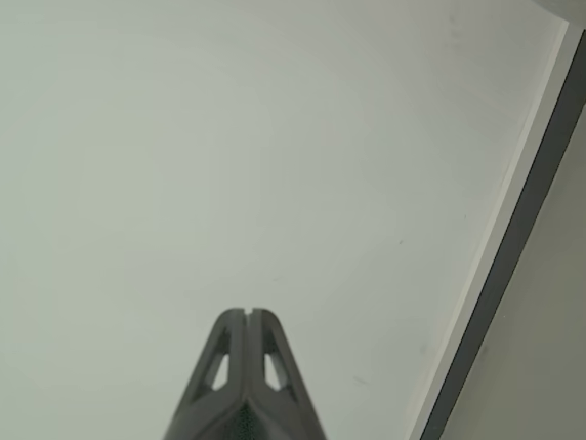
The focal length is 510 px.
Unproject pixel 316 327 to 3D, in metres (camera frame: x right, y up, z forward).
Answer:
(0.035, -0.177, 0.812)

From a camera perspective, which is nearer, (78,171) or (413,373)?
(78,171)

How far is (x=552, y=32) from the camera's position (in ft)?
2.21

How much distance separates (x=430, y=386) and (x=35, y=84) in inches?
30.62

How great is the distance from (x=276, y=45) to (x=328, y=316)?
410 millimetres

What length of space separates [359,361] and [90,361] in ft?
1.49

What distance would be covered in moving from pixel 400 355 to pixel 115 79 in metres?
0.62

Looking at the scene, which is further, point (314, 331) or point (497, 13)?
point (314, 331)

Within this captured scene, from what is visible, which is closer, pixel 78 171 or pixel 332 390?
pixel 78 171

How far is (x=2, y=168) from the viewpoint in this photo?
0.64 meters

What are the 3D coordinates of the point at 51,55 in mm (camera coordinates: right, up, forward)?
(-289, 195, 602)

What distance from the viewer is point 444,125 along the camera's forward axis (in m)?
0.71

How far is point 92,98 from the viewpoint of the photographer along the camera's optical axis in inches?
24.73

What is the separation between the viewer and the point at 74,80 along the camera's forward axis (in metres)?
0.62

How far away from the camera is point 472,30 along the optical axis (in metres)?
0.66

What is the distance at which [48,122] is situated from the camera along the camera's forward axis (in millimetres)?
630

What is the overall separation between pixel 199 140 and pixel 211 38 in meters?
0.12

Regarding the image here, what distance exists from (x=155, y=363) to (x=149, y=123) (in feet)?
1.29

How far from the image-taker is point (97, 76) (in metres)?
0.62

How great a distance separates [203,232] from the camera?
720 mm

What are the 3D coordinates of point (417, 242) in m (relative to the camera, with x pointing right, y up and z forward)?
(0.184, -0.036, 0.772)
